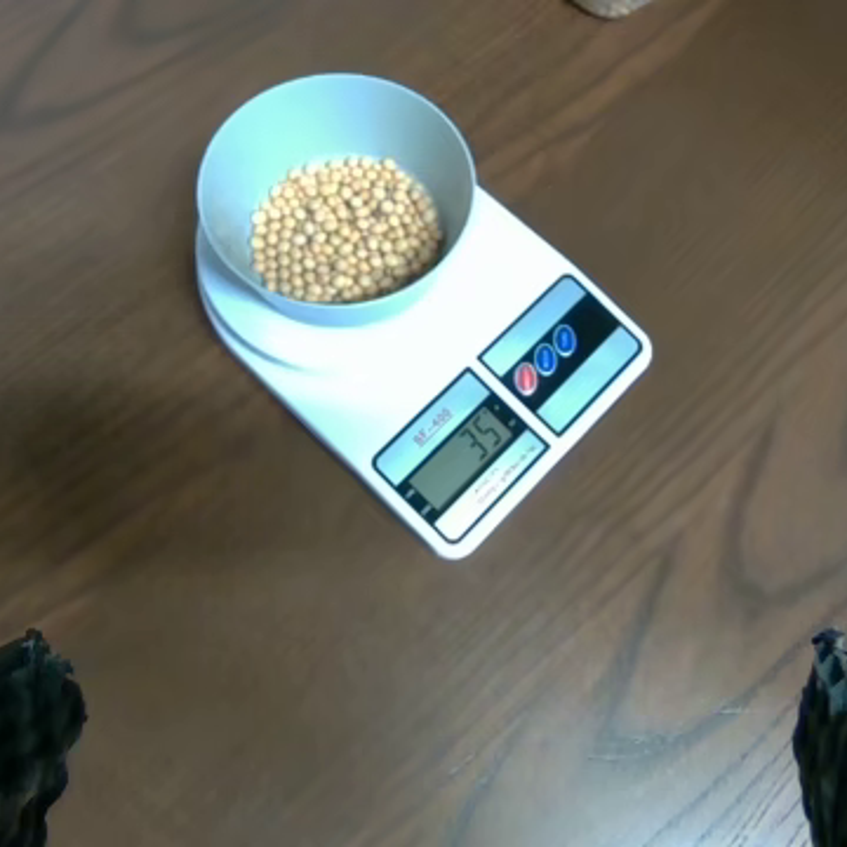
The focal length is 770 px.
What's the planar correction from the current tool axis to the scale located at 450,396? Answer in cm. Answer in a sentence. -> The alignment correction needed for the scale located at 450,396 in the gripper's own frame is 0.3 cm right and 7.8 cm down.
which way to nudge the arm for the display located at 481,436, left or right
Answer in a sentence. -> With the gripper as reference, the display located at 481,436 sits to the right.
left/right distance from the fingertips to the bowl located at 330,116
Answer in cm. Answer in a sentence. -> Seen from the wrist camera, the bowl located at 330,116 is offset from the fingertips by 5.4 cm left.
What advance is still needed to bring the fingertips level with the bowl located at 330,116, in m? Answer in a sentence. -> The fingertips would draw even with the bowl located at 330,116 after a forward move of 0.316 m.
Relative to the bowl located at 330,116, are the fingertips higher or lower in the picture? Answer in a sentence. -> In the picture, the fingertips appear lower than the bowl located at 330,116.
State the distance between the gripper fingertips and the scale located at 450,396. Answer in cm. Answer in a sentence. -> The gap between the jaw tips and the scale located at 450,396 is about 27.5 cm.
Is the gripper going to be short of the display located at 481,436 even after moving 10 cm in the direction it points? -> yes
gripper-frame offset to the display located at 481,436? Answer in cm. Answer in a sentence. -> In the gripper's frame, the offset from the fingertips to the display located at 481,436 is 1.8 cm right, 9.4 cm down and 25.3 cm forward.
